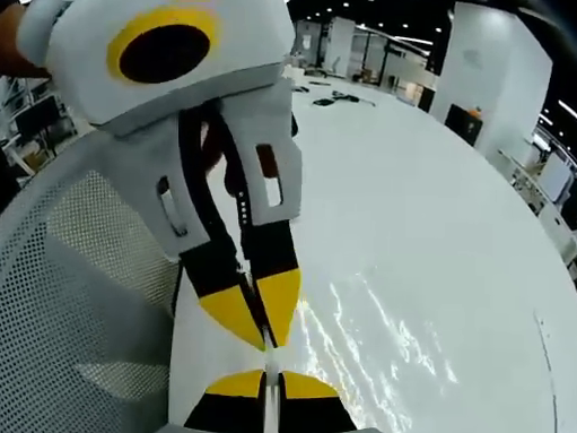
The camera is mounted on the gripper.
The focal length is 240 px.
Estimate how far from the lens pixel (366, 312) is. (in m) 0.226 m
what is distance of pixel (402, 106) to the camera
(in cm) 121.0 cm
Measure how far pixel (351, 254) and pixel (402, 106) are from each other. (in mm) 1321 mm
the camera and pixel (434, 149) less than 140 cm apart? yes
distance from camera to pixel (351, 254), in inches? 11.1 in
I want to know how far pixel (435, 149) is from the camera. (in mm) 705 mm
